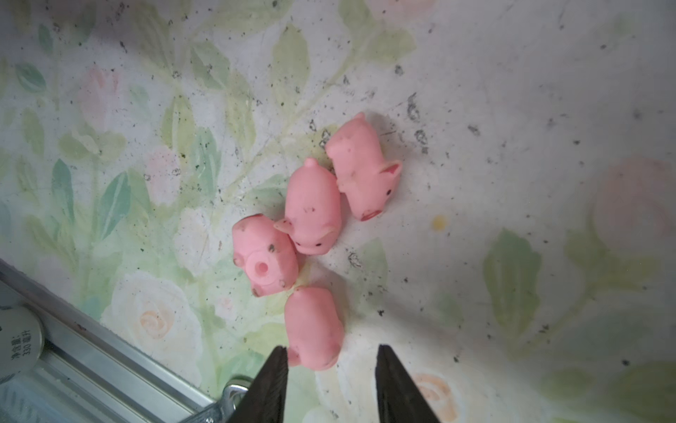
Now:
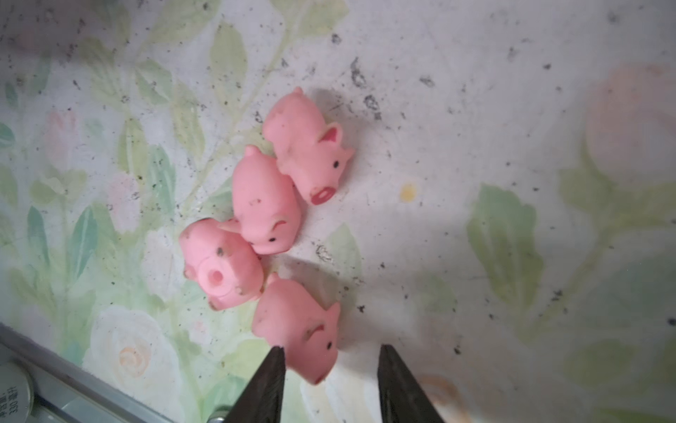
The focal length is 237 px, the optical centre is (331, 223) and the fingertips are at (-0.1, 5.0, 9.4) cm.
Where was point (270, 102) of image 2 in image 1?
[326, 115]
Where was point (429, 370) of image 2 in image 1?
[430, 371]
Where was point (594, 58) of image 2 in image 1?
[615, 145]
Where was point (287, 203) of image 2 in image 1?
[336, 215]
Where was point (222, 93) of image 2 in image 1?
[280, 93]
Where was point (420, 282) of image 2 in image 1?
[436, 299]
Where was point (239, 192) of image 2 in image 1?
[295, 198]
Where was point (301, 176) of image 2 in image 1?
[357, 197]
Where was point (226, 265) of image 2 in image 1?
[273, 260]
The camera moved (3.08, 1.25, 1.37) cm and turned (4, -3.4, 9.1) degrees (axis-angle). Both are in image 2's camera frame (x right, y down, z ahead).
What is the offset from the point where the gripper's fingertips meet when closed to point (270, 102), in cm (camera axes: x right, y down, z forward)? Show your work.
In image 1: (326, 115)
Lens distortion: small
Corrected for the turn = (326, 115) rotated by (-4, 3.4, -9.1) degrees = (325, 135)
Shift in x = 325 - 270 = 55 px
Pixels from centre = 325 - 331 = -6 px
Depth = (focal length · move right - pixels from centre · move ahead) / shift = (237 · 3.08 - (-6) · 1.37) / 55 = (729.96 - (-8.22)) / 55 = 738.18 / 55 = 13.4 cm
Right of the camera ≈ -3.5 cm
Down from the camera ≈ -6.4 cm
Offset = (right, down, depth) - fingertips = (-3.5, -6.4, 13.4) - (-0.1, 5.0, 9.4) = (-3.4, -11.4, 4.0) cm
Between the fingers? no
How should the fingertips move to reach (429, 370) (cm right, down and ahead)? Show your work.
In image 1: (430, 371)
Lens distortion: small
Corrected for the turn = (430, 371) rotated by (-4, 3.4, -9.1) degrees = (478, 380)
Shift in x = 478 - 429 = 49 px
Pixels from centre = 478 - 331 = 147 px
Depth = (focal length · move right - pixels from centre · move ahead) / shift = (237 · 3.08 - 147 · 1.37) / 49 = (729.96 - 201.39) / 49 = 528.57 / 49 = 10.8 cm
Right of the camera ≈ 4.5 cm
Down from the camera ≈ 6.3 cm
Offset = (right, down, depth) - fingertips = (4.5, 6.3, 10.8) - (-0.1, 5.0, 9.4) = (4.6, 1.3, 1.4) cm
Between the fingers? maybe
